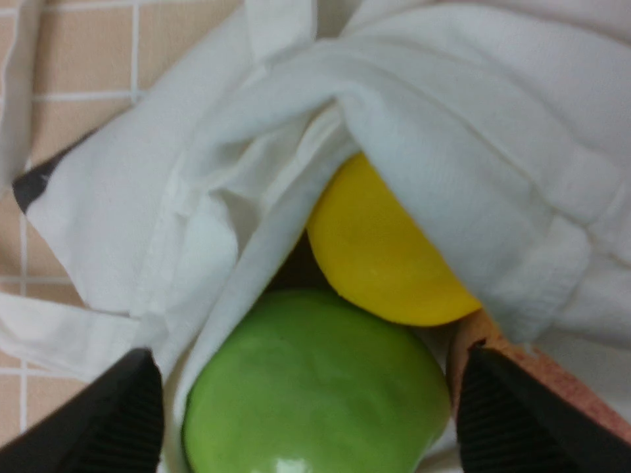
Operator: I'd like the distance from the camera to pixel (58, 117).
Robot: 24.3 cm
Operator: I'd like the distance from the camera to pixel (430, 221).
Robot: 16.0 cm
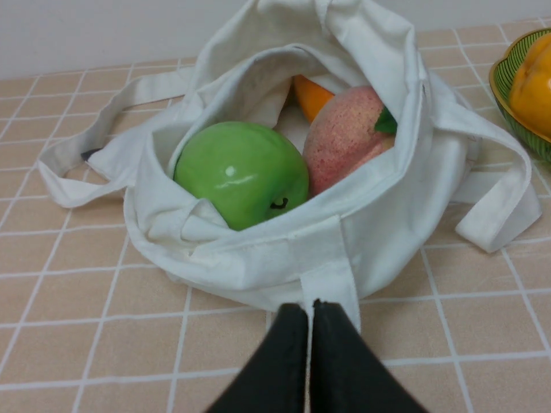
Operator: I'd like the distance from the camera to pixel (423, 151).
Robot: 26.6 cm
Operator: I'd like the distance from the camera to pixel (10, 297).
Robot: 31.1 cm
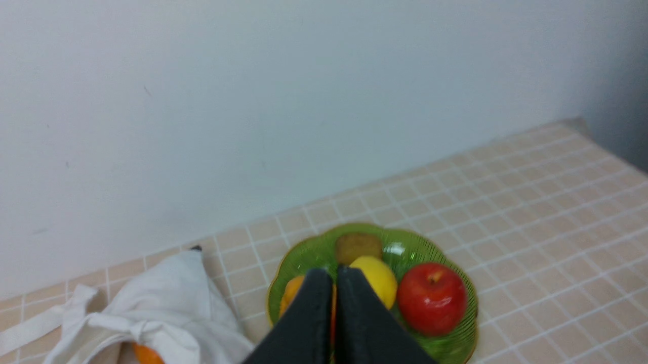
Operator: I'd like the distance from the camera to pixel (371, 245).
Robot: 60.4 cm
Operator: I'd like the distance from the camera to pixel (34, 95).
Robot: 45.3 cm
